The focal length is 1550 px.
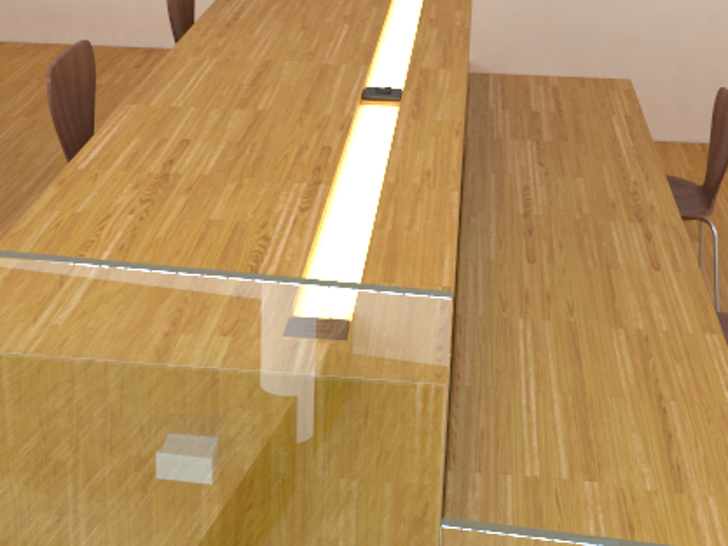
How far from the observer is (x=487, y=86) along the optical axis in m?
4.96

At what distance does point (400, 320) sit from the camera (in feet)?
6.40

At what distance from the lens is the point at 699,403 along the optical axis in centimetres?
280

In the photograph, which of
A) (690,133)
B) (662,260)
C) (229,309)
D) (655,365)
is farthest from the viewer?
(690,133)

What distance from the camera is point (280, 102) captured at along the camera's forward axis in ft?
11.4

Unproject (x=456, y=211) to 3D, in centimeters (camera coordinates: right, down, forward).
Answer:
(16, -11, 277)

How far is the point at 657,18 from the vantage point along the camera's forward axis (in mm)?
6480

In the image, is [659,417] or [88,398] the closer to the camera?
[88,398]

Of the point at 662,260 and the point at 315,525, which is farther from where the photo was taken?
the point at 662,260

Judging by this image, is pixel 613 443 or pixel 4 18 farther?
pixel 4 18

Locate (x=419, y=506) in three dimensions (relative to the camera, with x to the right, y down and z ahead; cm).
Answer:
(7, 30, 204)

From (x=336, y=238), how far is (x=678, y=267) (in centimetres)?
106

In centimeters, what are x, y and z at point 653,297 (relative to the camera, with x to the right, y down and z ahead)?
(60, 5, 328)

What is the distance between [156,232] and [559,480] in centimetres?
78

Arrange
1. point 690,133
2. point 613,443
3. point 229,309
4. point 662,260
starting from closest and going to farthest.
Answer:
1. point 229,309
2. point 613,443
3. point 662,260
4. point 690,133

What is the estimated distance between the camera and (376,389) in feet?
6.53

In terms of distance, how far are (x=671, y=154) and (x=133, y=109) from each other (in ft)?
11.7

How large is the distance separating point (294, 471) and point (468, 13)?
266cm

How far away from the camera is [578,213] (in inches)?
149

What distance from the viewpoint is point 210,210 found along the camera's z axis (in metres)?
2.74

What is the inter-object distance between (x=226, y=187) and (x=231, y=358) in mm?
901

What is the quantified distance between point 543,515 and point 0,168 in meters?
3.01

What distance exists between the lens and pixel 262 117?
10.9 feet
